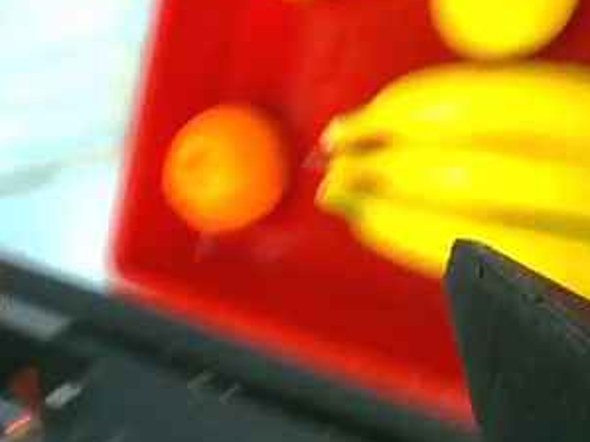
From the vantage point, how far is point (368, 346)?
402mm

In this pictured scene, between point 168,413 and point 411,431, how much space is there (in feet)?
0.599

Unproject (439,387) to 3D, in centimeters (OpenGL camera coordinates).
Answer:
(6.4, -7.4, -36.5)

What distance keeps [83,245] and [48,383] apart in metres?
0.116

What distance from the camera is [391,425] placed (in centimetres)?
46.6

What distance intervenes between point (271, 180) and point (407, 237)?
10.1 centimetres

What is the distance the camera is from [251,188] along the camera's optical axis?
1.523ft

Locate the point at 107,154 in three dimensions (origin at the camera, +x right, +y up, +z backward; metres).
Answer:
(-0.150, 0.053, -0.606)

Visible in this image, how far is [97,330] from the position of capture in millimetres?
600

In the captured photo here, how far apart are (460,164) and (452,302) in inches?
9.48

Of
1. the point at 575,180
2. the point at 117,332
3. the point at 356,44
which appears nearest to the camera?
the point at 575,180

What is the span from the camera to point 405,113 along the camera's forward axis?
1.325 feet

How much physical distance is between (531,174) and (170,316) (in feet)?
0.958

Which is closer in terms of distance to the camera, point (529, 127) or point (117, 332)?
point (529, 127)

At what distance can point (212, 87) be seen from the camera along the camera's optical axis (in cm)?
51.8

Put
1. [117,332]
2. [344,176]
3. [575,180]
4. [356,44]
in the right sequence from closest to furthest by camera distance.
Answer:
1. [575,180]
2. [344,176]
3. [356,44]
4. [117,332]

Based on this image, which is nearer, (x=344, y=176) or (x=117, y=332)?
(x=344, y=176)

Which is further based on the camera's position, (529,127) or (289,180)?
(289,180)

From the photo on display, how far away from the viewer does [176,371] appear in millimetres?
554

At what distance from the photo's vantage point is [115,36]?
612mm

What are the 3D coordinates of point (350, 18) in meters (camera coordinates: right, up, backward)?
(0.034, 0.129, -0.490)

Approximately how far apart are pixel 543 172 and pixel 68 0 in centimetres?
45.0

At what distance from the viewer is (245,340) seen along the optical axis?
525 millimetres
